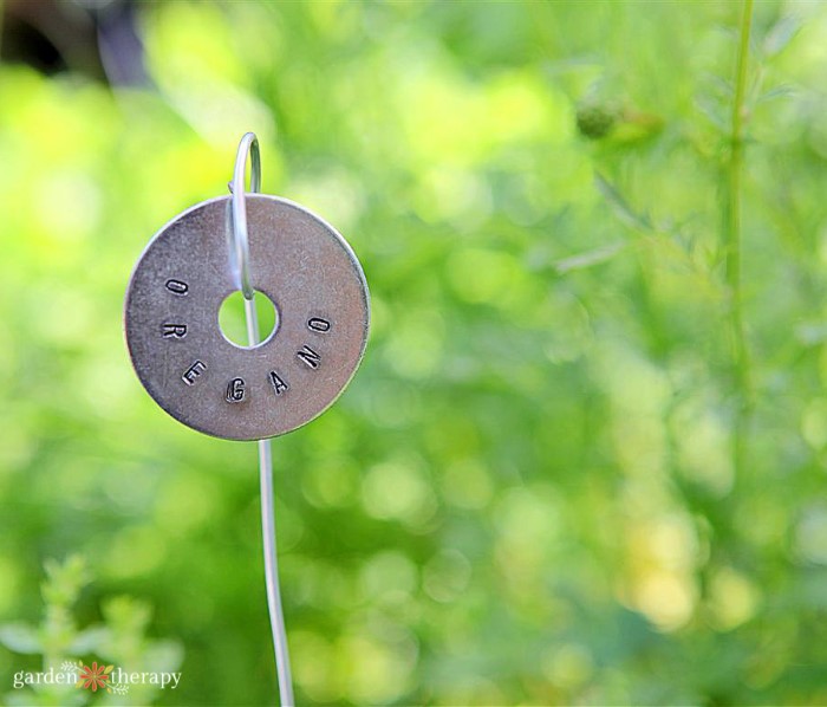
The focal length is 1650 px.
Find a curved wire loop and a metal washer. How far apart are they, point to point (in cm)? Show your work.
Curved wire loop: at (241, 209), depth ~ 24.8 cm
Metal washer: at (271, 364), depth ~ 26.2 cm
Difference across the image ~ 2.4 cm
Depth difference = 26.2 - 24.8 = 1.4 cm
Distance = sqrt(difference across the image**2 + depth difference**2) = sqrt(2.4**2 + 1.4**2) = 2.8 cm
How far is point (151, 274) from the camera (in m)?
0.259
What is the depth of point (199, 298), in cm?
26.0
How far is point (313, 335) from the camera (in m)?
0.262
